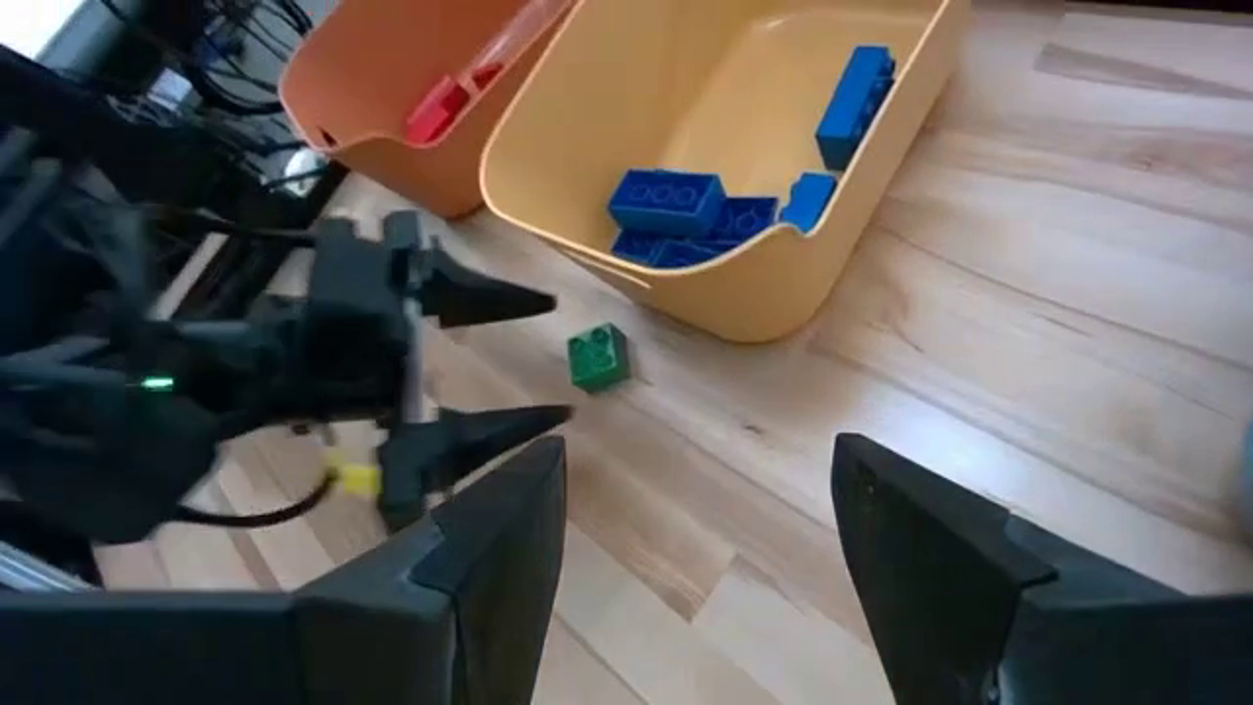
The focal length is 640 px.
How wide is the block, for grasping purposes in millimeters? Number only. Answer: 39
